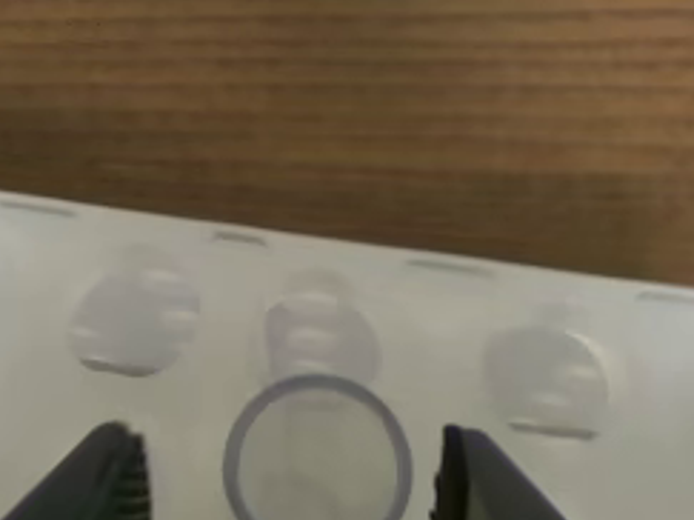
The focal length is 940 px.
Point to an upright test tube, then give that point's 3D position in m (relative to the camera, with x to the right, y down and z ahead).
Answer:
(318, 458), at (-0.004, 0.026, 0.126)

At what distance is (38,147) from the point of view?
239mm

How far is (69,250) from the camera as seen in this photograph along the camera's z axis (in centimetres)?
13.3

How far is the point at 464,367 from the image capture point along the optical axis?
13.1 centimetres

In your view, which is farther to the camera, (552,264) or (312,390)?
(552,264)

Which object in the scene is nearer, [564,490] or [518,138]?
[564,490]

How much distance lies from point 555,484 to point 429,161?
0.424 ft

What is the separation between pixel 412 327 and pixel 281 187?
11.2cm

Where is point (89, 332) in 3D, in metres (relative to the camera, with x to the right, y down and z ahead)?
(-0.036, 0.010, 0.130)

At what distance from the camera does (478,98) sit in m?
0.252

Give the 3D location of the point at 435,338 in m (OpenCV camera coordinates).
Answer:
(0.012, 0.011, 0.132)

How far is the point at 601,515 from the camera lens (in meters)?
0.126

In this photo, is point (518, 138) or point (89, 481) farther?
point (518, 138)

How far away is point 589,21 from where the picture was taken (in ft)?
0.870

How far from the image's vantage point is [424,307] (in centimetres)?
13.3

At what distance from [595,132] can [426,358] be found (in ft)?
0.463

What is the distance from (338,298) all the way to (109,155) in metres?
0.126

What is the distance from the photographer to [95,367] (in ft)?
0.420
